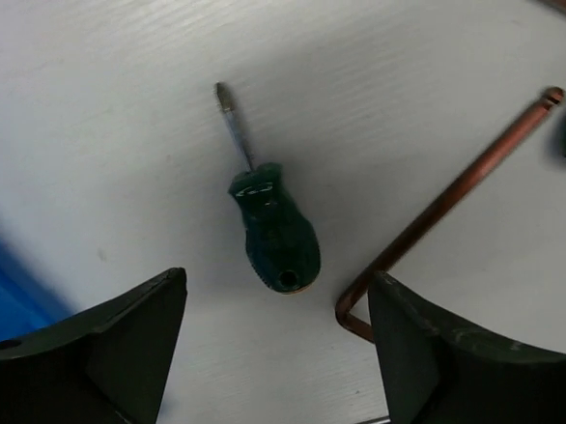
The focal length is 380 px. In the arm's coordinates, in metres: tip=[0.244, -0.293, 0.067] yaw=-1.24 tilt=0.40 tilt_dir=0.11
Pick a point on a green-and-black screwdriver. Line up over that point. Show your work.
Green-and-black screwdriver: at (282, 248)
Where the gripper would land: (273, 249)
Offset right in the image ~ 0.004 m
Offset up in the image ~ 0.001 m
Image right, in the arm's axes = (cos(yaw), sin(yaw)) = (cos(-1.24), sin(-1.24)) = (0.325, -0.946)
Image up, in the arm's axes = (-sin(yaw), cos(yaw)) = (0.946, 0.325)
Move = offset right * image right + offset up * image up = 0.004 * (0.325, -0.946) + 0.001 * (0.946, 0.325) = (0.002, -0.003) m
Goal = tip + move = (0.244, -0.293) + (0.002, -0.003) = (0.246, -0.296) m
Length of the move = sqrt(0.002**2 + (-0.003)**2) = 0.004 m
Lined up before the move (within 0.02 m)? 0.004 < 0.02, so yes
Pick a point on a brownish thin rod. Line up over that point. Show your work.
Brownish thin rod: at (531, 118)
Where the gripper would land: (273, 249)
Offset right in the image ~ 0.118 m
Offset up in the image ~ 0.052 m
Image right, in the arm's axes = (cos(yaw), sin(yaw)) = (cos(-1.24), sin(-1.24)) = (0.325, -0.946)
Image up, in the arm's axes = (-sin(yaw), cos(yaw)) = (0.946, 0.325)
Move = offset right * image right + offset up * image up = 0.118 * (0.325, -0.946) + 0.052 * (0.946, 0.325) = (0.088, -0.095) m
Goal = tip + move = (0.244, -0.293) + (0.088, -0.095) = (0.332, -0.388) m
Length of the move = sqrt(0.088**2 + (-0.095)**2) = 0.129 m
Lined up before the move (within 0.02 m)? 0.129 >= 0.02, so no
